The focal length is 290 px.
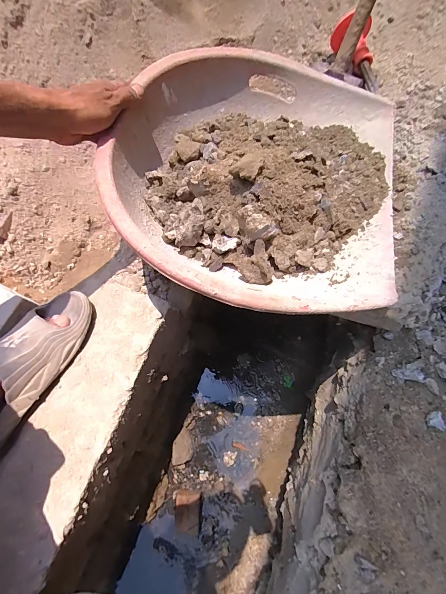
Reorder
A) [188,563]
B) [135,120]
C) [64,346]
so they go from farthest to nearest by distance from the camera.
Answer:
[188,563]
[64,346]
[135,120]

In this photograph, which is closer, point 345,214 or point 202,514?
point 345,214

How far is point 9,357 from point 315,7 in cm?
87.1

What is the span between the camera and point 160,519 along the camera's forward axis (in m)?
0.73

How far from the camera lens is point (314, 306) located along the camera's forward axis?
0.35 m

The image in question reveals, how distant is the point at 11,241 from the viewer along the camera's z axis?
61.5 cm

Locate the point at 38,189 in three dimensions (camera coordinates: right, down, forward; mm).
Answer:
(-376, -221, 598)

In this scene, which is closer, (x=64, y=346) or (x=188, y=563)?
(x=64, y=346)

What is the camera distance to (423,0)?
1.924ft

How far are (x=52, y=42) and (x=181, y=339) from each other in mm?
603

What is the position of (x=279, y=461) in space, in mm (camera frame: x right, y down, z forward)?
(151, 440, 784)

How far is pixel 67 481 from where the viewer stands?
1.422ft

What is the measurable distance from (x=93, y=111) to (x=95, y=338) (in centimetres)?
33.7

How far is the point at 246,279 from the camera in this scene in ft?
1.36

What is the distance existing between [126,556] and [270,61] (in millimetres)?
1056

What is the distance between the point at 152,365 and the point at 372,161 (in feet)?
1.62

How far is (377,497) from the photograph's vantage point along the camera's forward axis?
0.38 meters

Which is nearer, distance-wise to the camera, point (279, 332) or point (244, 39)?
point (244, 39)

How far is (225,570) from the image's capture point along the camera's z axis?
2.322 feet

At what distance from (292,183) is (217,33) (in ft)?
1.30

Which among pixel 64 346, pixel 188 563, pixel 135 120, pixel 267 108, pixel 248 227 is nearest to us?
pixel 248 227

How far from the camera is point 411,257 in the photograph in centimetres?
40.8

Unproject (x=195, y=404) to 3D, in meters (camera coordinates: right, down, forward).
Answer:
(-0.078, 0.306, 0.833)
